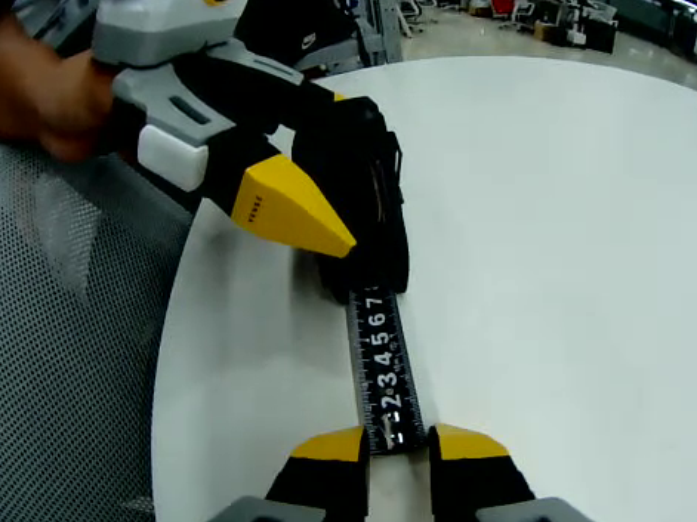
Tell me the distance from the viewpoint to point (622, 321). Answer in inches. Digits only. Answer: 4.6
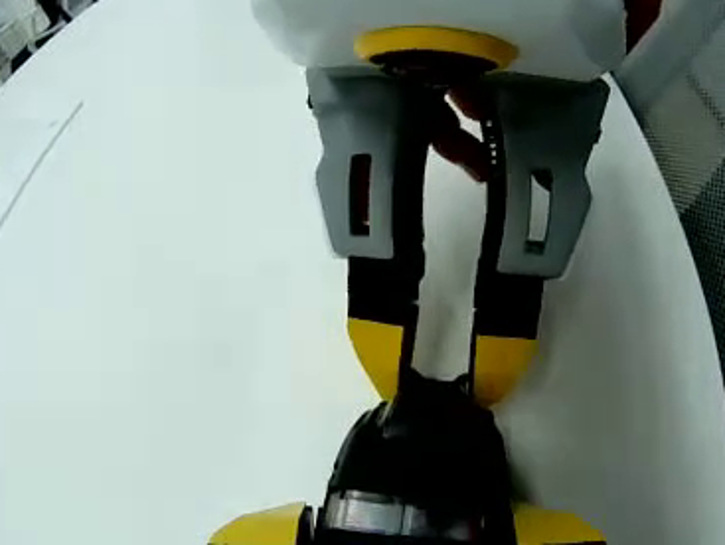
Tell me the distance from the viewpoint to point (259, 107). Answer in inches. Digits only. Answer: 12.6
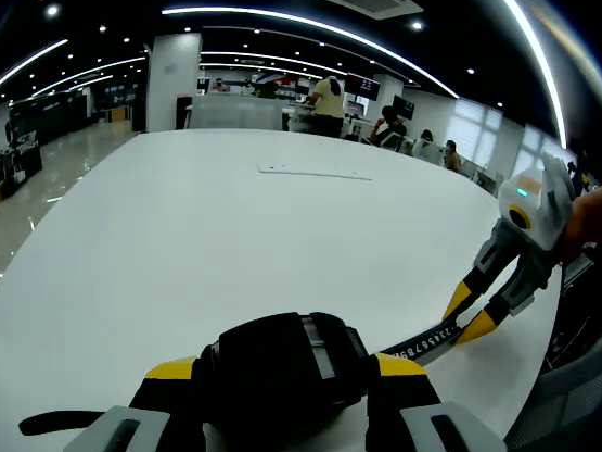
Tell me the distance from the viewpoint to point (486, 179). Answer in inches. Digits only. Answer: 131.6
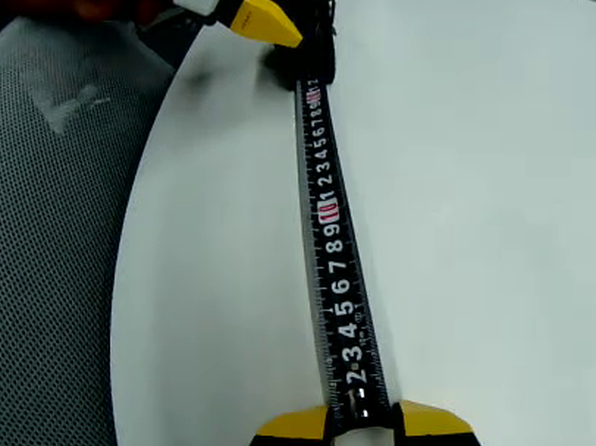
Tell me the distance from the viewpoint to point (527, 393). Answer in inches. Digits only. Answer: 3.8
